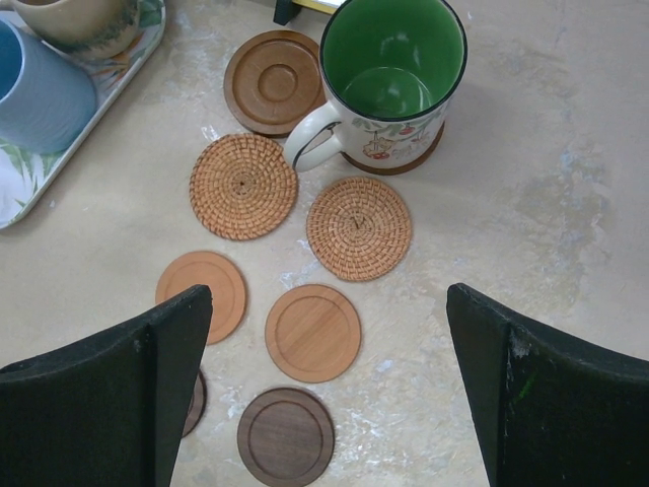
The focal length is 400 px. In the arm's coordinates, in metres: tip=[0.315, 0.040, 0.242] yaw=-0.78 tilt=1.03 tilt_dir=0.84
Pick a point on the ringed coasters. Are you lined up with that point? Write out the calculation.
Ringed coasters: pixel (312, 332)
Spot straight below the gripper: (350, 298)
Offset right in the image ≈ -0.035 m
Offset up in the image ≈ -0.030 m
Image right, in the arm's axes = (cos(yaw), sin(yaw)) = (cos(-0.78), sin(-0.78)) = (0.711, -0.703)
Image up, in the arm's axes = (-sin(yaw), cos(yaw)) = (0.703, 0.711)
Move = offset right × image right + offset up × image up = -0.035 × (0.711, -0.703) + (-0.030) × (0.703, 0.711) = (-0.046, 0.003) m
Goal = tip + move = (0.315, 0.040) + (-0.046, 0.003) = (0.269, 0.043) m
Length of the move = √((-0.046)² + 0.003²) = 0.046 m
Lined up (within 0.02 m)? 0.046 ≥ 0.02, so no
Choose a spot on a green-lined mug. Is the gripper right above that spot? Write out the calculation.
Green-lined mug: pixel (393, 61)
Spot straight below the gripper: (350, 298)
Offset right in the image ≈ 0.044 m
Offset up in the image ≈ 0.209 m
Image right, in the arm's axes = (cos(yaw), sin(yaw)) = (cos(-0.78), sin(-0.78)) = (0.711, -0.703)
Image up, in the arm's axes = (-sin(yaw), cos(yaw)) = (0.703, 0.711)
Move = offset right × image right + offset up × image up = 0.044 × (0.711, -0.703) + 0.209 × (0.703, 0.711) = (0.178, 0.118) m
Goal = tip + move = (0.315, 0.040) + (0.178, 0.118) = (0.493, 0.158) m
Length of the move = √(0.178² + 0.118²) = 0.214 m
Lined up (within 0.02 m)? 0.214 ≥ 0.02, so no
